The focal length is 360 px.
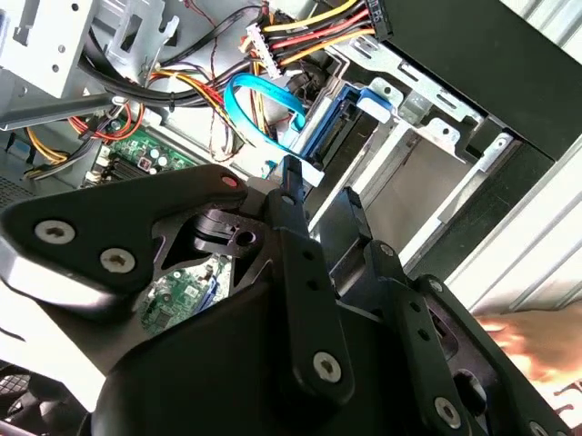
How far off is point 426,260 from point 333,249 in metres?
0.07

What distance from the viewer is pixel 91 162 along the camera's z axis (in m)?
0.36

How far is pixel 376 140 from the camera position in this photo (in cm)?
19.2

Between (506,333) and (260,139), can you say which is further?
(506,333)

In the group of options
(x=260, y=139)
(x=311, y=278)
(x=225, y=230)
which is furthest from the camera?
(x=260, y=139)

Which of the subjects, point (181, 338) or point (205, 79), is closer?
point (181, 338)

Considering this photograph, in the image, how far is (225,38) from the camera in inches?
12.13

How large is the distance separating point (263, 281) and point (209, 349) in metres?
0.03

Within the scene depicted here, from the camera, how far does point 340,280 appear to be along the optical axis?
0.426ft

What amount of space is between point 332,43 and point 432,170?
0.14m

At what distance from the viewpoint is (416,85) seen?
16.3 cm

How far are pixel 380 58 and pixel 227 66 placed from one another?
19.6cm

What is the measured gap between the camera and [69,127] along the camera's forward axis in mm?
344

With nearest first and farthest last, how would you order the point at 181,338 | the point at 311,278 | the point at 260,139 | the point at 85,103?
the point at 181,338, the point at 311,278, the point at 260,139, the point at 85,103

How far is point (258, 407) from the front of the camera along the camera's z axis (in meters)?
0.06

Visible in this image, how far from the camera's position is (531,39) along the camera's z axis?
14.9 cm

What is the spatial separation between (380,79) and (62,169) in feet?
1.03

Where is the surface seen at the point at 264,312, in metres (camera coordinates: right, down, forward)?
(-0.006, 0.021, 0.079)

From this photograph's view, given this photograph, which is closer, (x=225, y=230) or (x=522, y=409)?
(x=522, y=409)

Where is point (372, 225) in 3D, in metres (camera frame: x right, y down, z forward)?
(0.075, 0.008, 0.325)

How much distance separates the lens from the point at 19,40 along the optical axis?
16.9cm

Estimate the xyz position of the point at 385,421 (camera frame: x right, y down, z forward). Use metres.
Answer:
(0.018, 0.039, 0.068)
